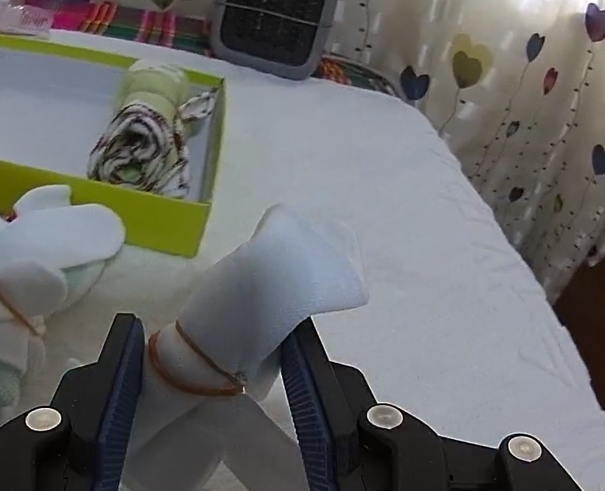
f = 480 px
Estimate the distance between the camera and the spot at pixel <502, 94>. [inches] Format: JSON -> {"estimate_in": 25.8}
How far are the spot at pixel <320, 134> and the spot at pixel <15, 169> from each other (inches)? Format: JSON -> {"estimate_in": 9.7}
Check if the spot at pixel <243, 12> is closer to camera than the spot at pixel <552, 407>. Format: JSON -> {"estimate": false}
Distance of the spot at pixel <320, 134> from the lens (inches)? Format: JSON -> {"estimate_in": 14.8}
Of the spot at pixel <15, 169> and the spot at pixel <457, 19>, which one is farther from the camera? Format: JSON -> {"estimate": "spot at pixel <457, 19>"}
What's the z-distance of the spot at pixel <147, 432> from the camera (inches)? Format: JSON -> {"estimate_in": 4.0}
